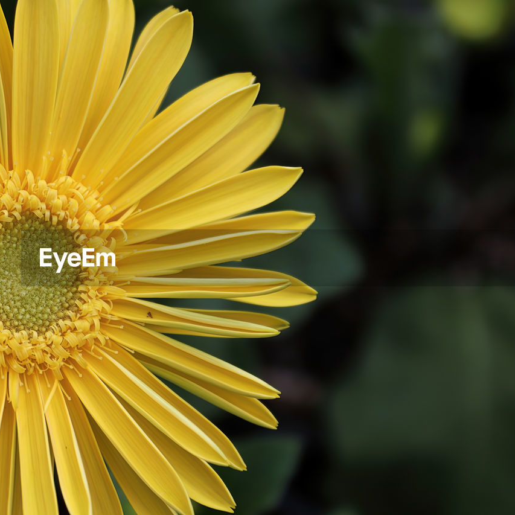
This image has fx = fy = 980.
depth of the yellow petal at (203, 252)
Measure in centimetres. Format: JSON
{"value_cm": 15.8}

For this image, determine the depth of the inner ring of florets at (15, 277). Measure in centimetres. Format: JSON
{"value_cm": 17.2}

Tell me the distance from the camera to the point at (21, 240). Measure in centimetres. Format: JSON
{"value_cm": 17.1}

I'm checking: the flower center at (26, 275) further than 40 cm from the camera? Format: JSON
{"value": false}

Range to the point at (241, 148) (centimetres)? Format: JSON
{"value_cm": 16.3}

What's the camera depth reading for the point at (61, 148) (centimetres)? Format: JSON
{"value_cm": 16.5}

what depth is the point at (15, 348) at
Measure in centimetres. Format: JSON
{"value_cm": 16.5}

